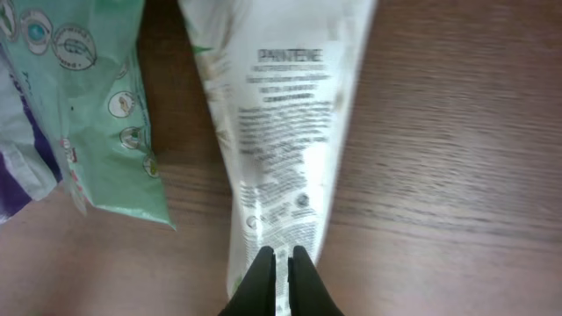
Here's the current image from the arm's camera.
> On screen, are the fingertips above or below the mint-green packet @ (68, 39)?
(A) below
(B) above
(A) below
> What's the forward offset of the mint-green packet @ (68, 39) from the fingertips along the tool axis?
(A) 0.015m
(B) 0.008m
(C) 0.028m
(C) 0.028m
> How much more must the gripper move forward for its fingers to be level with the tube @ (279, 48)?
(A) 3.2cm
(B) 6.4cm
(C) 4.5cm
(C) 4.5cm
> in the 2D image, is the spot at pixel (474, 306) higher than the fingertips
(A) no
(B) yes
(A) no
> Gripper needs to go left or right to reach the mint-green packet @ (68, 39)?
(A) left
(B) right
(A) left
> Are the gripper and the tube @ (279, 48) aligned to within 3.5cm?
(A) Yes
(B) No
(B) No
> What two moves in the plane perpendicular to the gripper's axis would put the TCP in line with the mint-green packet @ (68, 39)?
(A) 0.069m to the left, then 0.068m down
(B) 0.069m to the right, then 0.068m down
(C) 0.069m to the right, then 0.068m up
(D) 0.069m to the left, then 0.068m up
(D) 0.069m to the left, then 0.068m up
